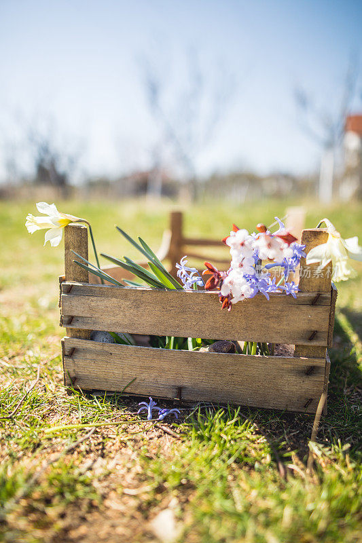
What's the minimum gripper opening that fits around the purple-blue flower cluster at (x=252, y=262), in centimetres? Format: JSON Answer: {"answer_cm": 13.1}
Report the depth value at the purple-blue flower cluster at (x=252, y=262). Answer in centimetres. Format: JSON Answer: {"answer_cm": 60.0}
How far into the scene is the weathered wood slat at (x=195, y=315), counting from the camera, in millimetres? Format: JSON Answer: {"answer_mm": 662}
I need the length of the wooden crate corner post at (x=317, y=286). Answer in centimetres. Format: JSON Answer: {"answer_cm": 25.2}
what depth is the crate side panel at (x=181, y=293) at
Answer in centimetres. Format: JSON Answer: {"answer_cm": 66.0}
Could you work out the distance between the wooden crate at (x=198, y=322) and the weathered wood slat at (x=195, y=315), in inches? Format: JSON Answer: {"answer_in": 0.4}
